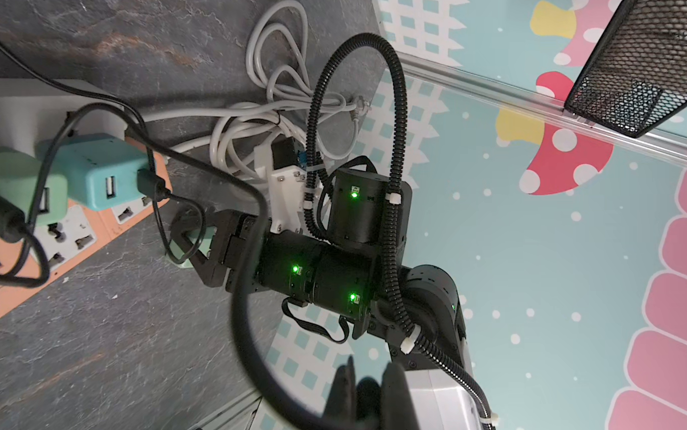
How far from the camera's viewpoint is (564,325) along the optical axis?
0.622 metres

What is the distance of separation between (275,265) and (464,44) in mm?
575

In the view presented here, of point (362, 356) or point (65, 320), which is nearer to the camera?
point (65, 320)

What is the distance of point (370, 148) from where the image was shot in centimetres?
78.6

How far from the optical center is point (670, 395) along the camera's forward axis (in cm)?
56.0

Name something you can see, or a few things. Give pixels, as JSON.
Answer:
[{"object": "black cable", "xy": [241, 316]}]

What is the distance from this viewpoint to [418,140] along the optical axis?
29.84 inches

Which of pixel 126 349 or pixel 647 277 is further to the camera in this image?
pixel 647 277

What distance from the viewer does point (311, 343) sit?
30.00 inches

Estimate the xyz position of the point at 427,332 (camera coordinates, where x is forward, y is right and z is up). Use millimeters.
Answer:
(266, 67, -86)

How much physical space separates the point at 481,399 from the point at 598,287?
525mm

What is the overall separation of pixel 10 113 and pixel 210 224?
0.659 feet

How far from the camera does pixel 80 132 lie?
21.7 cm

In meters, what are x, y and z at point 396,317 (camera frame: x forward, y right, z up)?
(0.261, 0.042, -0.073)

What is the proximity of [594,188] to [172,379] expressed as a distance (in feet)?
2.571

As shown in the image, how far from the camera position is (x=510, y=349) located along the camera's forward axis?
0.643 meters

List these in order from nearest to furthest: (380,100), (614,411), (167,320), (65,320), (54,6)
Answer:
(54,6) → (65,320) → (167,320) → (614,411) → (380,100)

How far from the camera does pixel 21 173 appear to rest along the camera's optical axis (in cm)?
16.4
